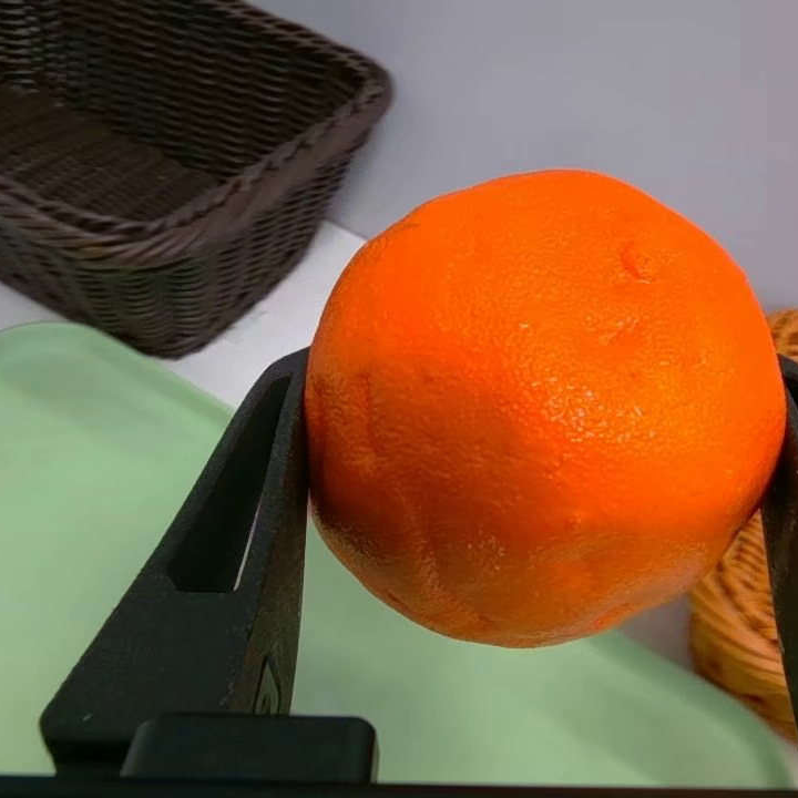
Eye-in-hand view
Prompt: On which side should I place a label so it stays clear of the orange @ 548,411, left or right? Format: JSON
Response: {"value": "left"}

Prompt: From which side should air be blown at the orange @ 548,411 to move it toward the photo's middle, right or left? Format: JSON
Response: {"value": "right"}

